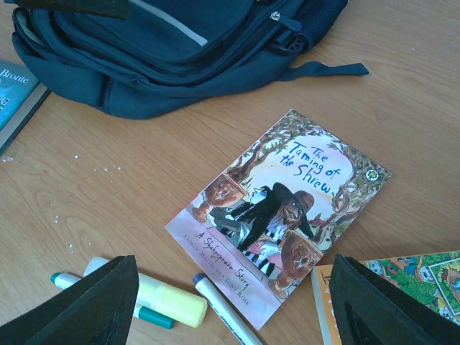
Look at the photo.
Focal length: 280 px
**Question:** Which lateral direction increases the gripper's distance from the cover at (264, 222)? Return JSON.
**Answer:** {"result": "left"}

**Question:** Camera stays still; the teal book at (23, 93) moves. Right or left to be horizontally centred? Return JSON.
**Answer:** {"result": "right"}

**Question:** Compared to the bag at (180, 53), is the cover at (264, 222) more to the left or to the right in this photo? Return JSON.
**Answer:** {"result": "right"}

